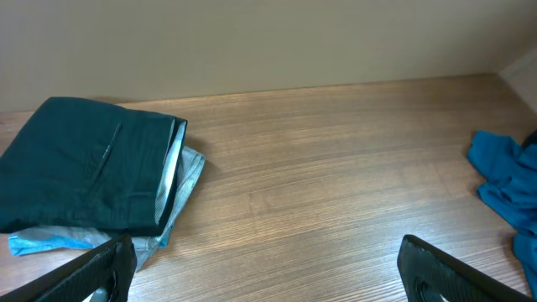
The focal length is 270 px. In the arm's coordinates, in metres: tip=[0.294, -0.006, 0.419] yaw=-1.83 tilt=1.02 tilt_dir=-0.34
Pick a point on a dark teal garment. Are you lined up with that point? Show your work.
Dark teal garment: pixel (88, 164)
Spot straight below the gripper: below the picture
Offset right in the picture ~ -0.252 m
Offset up in the picture ~ 0.192 m
Picture right, in the arm's axes = (cos(yaw), sin(yaw)) = (cos(-1.83), sin(-1.83)) = (-0.256, -0.967)
Picture up, in the arm's axes = (-sin(yaw), cos(yaw)) = (0.967, -0.256)
Move = offset right * picture right + offset up * picture up = -0.252 * (-0.256, -0.967) + 0.192 * (0.967, -0.256) = (0.250, 0.195) m
Target = tip + move = (0.294, -0.006) + (0.250, 0.195) = (0.544, 0.189) m
Distance to move = sqrt(0.250**2 + 0.195**2) = 0.317 m
Lined up (within 0.02 m)? 0.317 >= 0.02, so no
